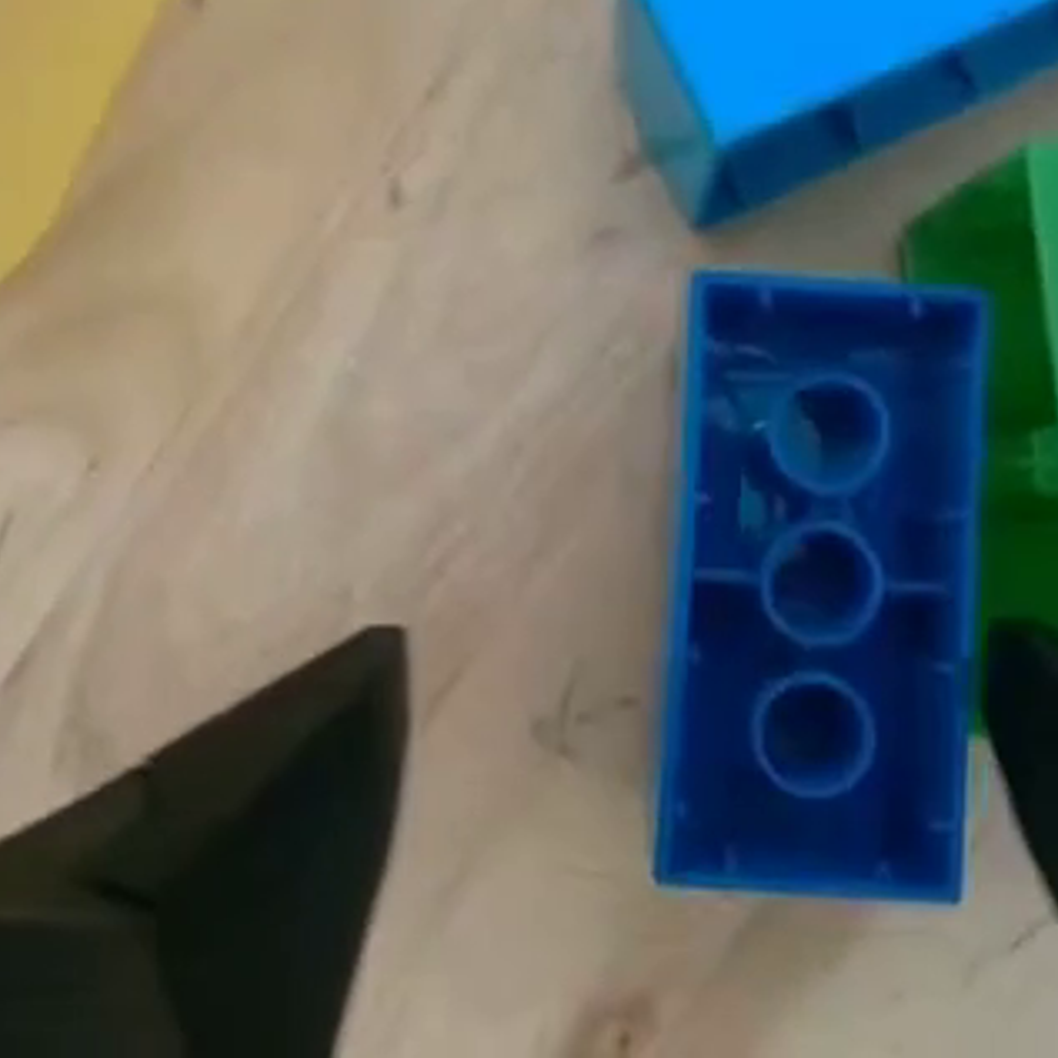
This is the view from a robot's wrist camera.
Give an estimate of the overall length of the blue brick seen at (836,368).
About 0.063 m

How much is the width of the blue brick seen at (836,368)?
About 0.030 m

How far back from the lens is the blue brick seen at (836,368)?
About 0.114 m

